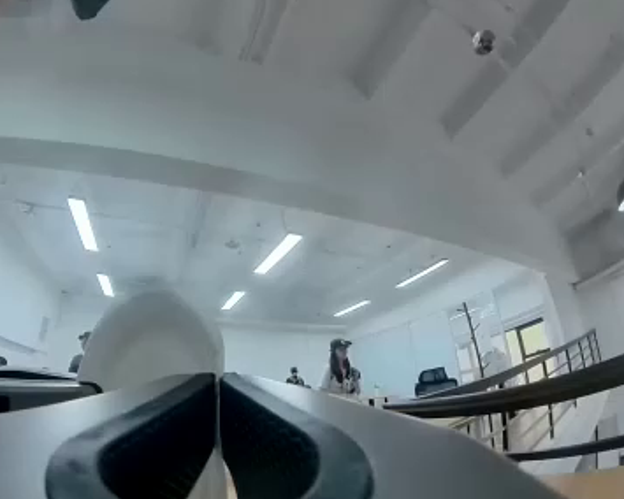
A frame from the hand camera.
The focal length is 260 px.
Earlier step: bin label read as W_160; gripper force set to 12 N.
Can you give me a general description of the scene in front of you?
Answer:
You are looking across a bright indoor room with white walls and long lights on the ceiling. Your gripper fingers fill the bottom of the view, with a rounded white object just behind them. A few people are in the background, and there is a railing on the right.
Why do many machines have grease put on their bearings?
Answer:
Grease reduces friction and wear between the moving parts.
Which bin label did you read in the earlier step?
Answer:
The label was W_160.
Does the white wall at x=382, y=357 sit beyond the 10 metres mark from the camera?
Answer:
nope
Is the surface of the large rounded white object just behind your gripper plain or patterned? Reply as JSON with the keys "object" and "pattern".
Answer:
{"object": "rounded white object", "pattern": "plain"}
farther from camera: point x=30, y=292 or point x=378, y=387?
Answer:
Point x=378, y=387 is farther.
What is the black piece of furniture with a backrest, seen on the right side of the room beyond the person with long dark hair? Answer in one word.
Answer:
Chair
If you measured straight from the white wall at x=382, y=357 to point x=14, y=311 with a ruler, what would you get (m)?
Answer:
It comes to 8.22 metres.
